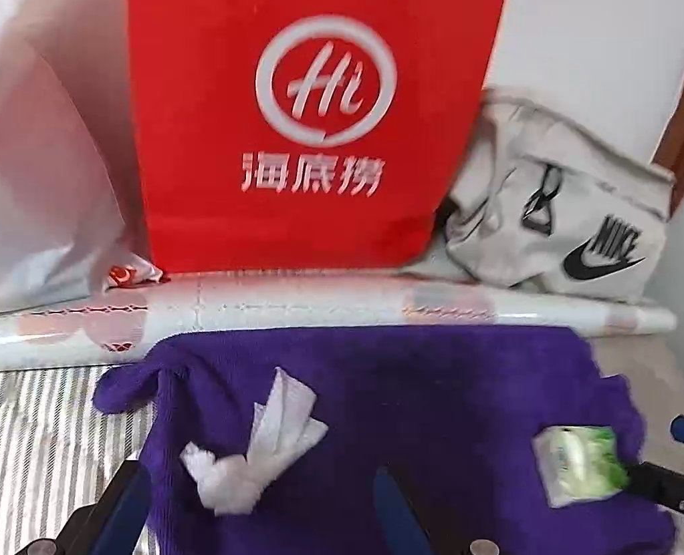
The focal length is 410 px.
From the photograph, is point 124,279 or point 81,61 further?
point 124,279

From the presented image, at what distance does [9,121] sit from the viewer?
0.15m

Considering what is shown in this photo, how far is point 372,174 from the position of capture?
283 mm

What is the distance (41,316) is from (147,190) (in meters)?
0.11

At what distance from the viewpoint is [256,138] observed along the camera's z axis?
242 mm

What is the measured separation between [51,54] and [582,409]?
17.37 inches

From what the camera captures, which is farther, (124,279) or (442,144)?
(442,144)

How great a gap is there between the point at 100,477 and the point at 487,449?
0.24 meters

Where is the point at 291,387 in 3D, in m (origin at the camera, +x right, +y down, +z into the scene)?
(-0.028, 0.060, 0.220)

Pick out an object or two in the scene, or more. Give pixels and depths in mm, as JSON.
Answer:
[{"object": "red paper bag", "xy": [303, 99], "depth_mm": 233}, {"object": "crumpled white tissue", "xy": [252, 463], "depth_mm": 181}, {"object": "white rolled mat", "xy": [269, 313], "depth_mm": 241}]

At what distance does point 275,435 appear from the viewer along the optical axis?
196 millimetres

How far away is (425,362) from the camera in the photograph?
0.27 metres

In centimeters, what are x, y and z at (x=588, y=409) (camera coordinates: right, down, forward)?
(20.4, 9.1, 27.6)

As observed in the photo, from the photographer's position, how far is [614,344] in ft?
1.29

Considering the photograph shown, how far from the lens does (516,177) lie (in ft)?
1.09

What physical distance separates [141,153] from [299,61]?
0.11 metres

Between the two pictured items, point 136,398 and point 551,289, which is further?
point 551,289

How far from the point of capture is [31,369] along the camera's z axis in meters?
0.20
